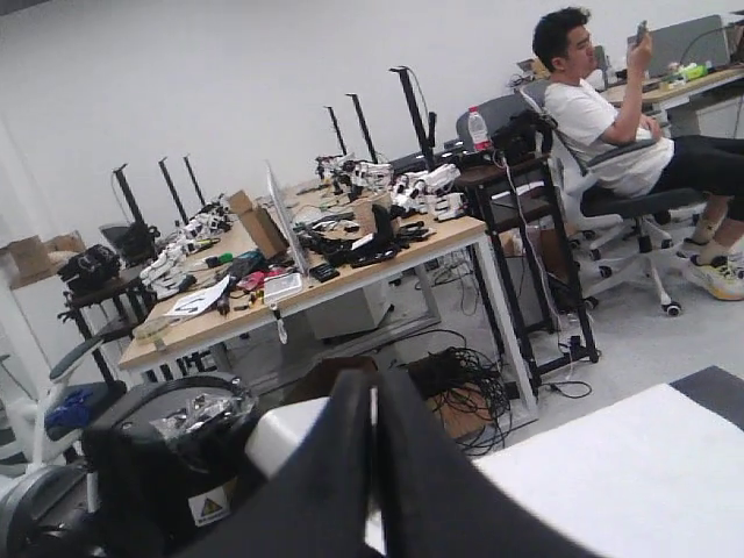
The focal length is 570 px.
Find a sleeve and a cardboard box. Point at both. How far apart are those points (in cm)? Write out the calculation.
Sleeve: at (582, 119), depth ~ 219.2 cm
Cardboard box: at (257, 221), depth ~ 217.2 cm
Offset in the image plane ~ 130.0 cm
Depth offset = 219.2 - 217.2 = 2.0 cm
Distance = sqrt(offset in the image plane**2 + depth offset**2) = sqrt(130.0**2 + 2.0**2) = 130.0 cm
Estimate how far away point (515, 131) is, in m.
2.018
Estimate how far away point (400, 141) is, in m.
4.500
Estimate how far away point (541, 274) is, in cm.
240.1
